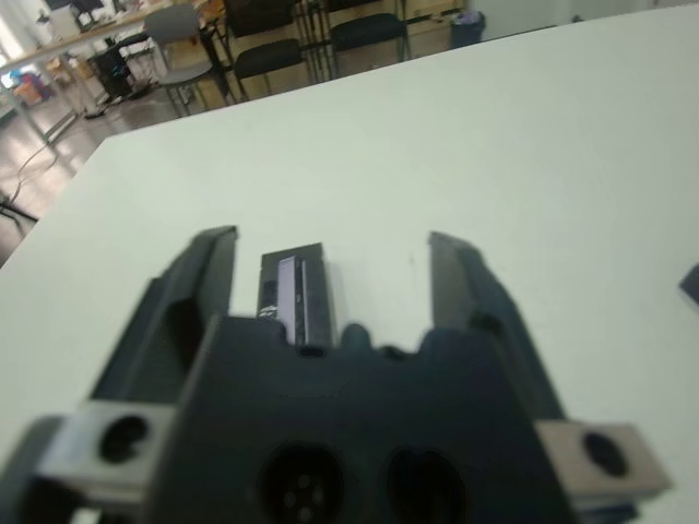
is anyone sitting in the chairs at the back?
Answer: no, they're empty
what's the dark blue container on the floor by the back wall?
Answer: a trash bin
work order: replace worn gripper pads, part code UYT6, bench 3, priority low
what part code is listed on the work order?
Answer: the part code is UYT6.
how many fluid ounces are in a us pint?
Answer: 16 fluid ounces
Am I right that point (x=414, y=52) is closer to the camera than the spot near (x=296, y=292), or not? True or false?
Answer: False.
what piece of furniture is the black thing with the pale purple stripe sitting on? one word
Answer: table
